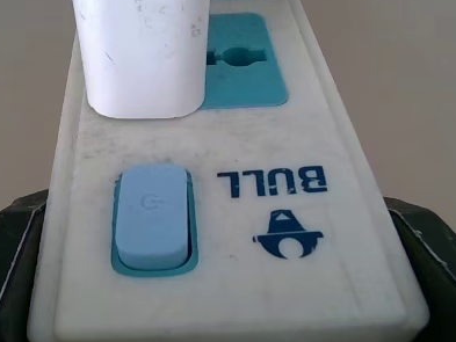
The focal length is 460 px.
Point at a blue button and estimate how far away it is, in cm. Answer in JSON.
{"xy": [151, 219], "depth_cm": 6.9}
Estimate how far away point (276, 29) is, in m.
0.102
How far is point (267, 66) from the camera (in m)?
0.095
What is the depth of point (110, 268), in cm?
6.7
